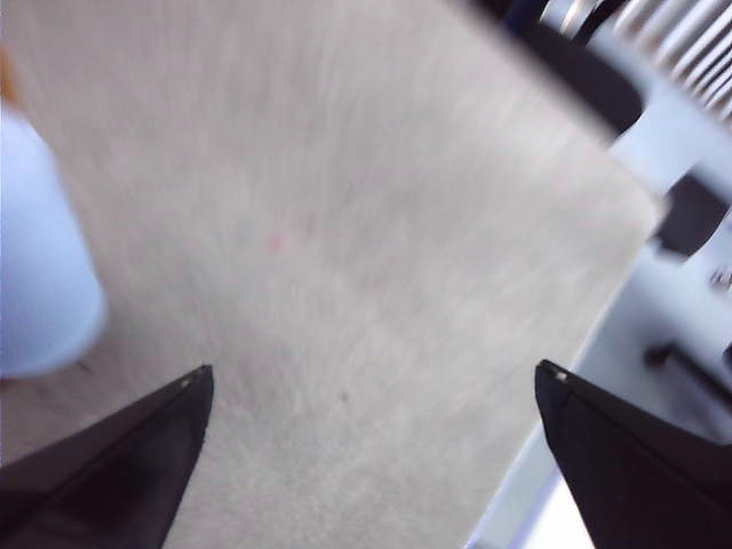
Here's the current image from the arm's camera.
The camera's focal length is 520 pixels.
From the viewpoint of this photo, the pale blue cup seen at [41, 263] is 24 cm away.
Taking depth into account, point [284, 499] and the pale blue cup seen at [41, 263] are 20 cm apart.
The range from the camera to point [181, 183] is 43 cm.
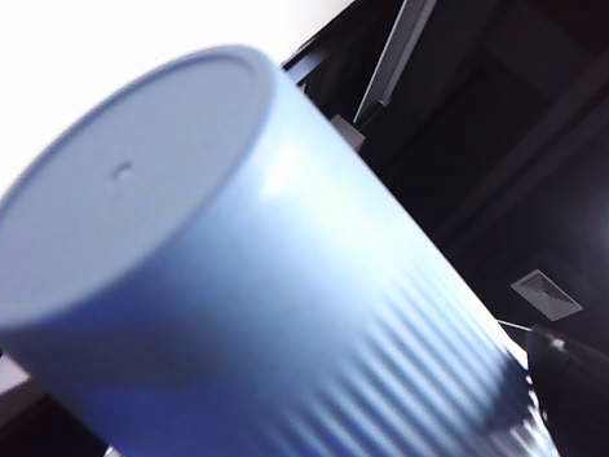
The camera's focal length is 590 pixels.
From the viewpoint of this photo, the base-first cup seen at [232, 332] is 8 cm away.
Taking depth into account, point [241, 223] and point [138, 71] are 104 cm apart.
The range from the camera to point [415, 84] is 318 cm.
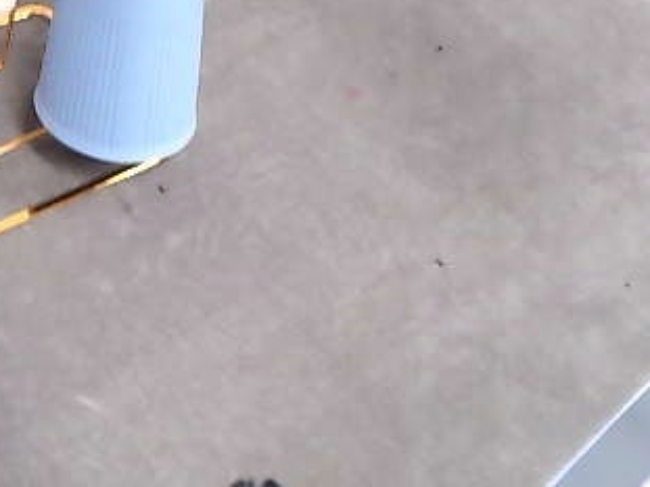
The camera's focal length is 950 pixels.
From the viewpoint of this photo, point [454, 220] is 58 cm away.
Taking depth into account, point [283, 385] and the grey table seen at [448, 132] are 23 cm apart.
The range from the camera to the grey table seen at [448, 132] is 63 cm.
